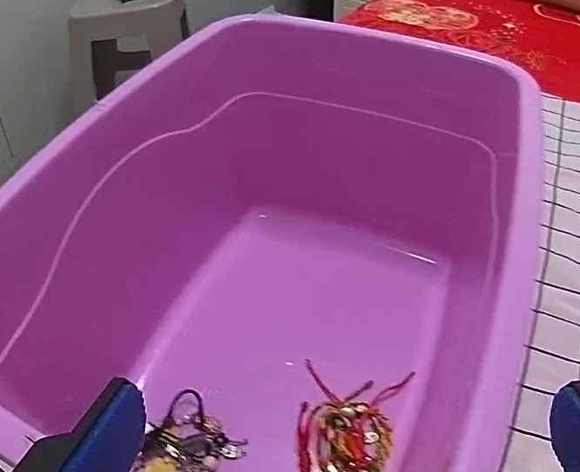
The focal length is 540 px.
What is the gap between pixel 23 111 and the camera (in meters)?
1.408

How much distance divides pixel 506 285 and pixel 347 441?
7.40 inches

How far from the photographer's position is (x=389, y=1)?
3.323 ft

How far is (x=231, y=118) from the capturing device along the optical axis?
43.4 cm

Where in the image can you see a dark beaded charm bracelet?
[184, 452]

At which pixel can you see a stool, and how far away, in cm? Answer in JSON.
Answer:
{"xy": [128, 22], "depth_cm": 117.9}

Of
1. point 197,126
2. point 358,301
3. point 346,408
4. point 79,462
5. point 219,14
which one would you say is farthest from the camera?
point 219,14

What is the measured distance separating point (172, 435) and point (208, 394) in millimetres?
44

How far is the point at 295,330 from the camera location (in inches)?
16.17

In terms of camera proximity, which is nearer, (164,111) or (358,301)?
(164,111)

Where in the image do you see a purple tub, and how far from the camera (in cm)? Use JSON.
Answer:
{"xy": [527, 196], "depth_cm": 23.9}

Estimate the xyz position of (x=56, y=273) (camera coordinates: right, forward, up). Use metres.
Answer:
(-0.136, 0.287, -0.021)

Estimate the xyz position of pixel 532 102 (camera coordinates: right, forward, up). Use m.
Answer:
(0.154, 0.309, 0.087)

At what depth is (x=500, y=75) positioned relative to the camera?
1.129 feet

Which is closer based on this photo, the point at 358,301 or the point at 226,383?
the point at 226,383

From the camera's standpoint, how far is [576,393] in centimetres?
9.7

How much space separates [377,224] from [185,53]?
0.732 feet

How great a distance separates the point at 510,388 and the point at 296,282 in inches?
11.34

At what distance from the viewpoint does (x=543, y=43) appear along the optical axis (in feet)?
2.865

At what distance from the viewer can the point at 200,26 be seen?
6.444 feet
